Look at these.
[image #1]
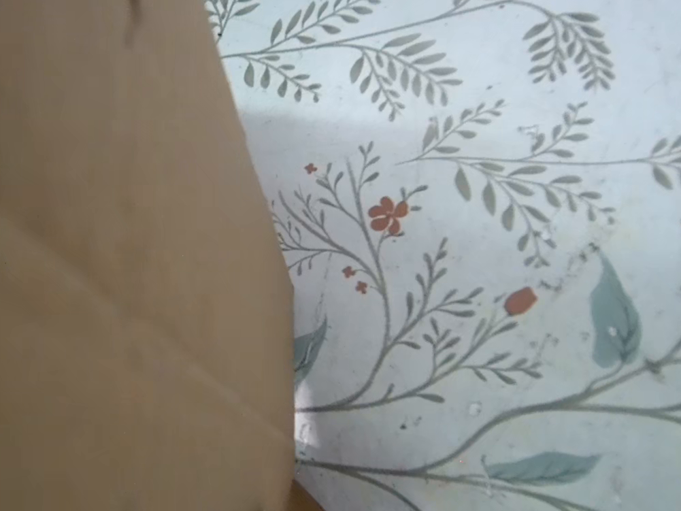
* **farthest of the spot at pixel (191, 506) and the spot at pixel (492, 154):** spot at pixel (492, 154)
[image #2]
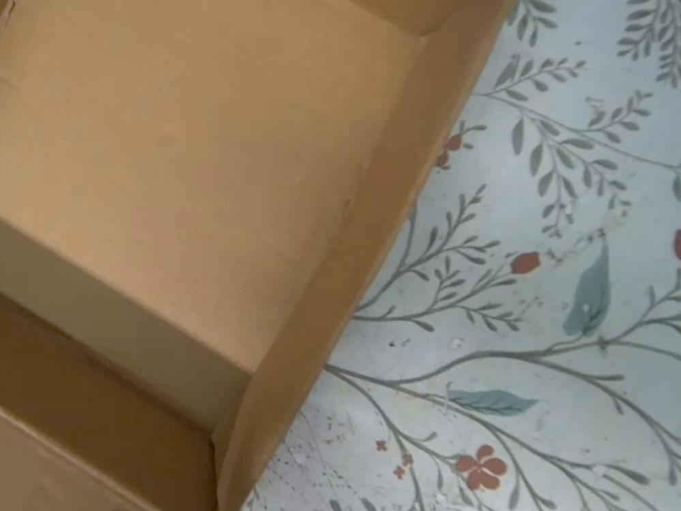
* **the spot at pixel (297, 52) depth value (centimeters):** 17
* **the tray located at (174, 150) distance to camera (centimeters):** 16
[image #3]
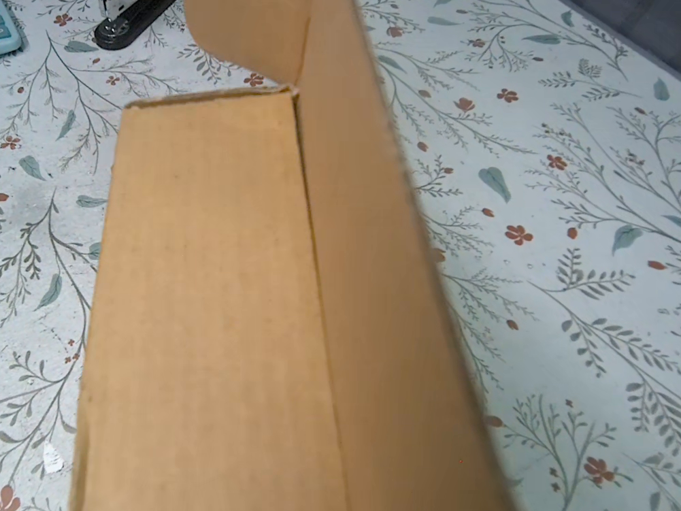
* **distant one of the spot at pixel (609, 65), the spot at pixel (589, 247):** spot at pixel (609, 65)
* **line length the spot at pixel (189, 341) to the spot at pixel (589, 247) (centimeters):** 33
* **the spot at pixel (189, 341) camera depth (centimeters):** 9
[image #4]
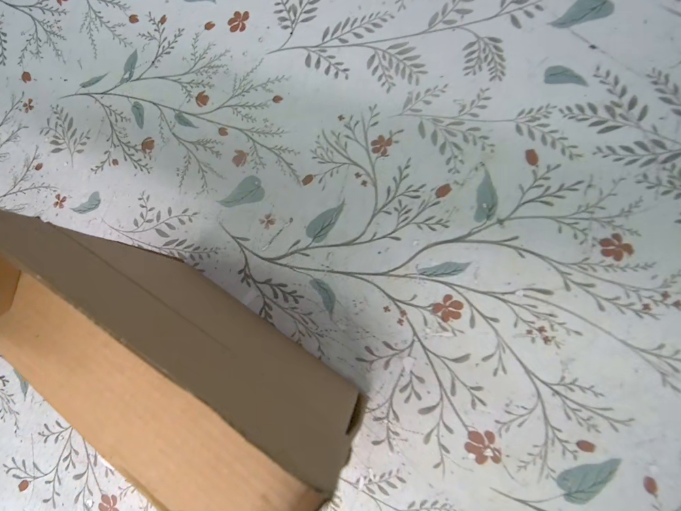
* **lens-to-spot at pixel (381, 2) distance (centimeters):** 34
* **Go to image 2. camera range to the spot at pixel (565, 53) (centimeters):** 18
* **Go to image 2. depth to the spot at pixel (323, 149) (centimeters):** 17
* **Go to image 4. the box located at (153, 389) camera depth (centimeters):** 15
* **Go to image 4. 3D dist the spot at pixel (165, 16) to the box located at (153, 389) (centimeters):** 31
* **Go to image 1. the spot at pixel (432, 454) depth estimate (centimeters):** 15
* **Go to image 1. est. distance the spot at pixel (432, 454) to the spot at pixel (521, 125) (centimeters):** 11
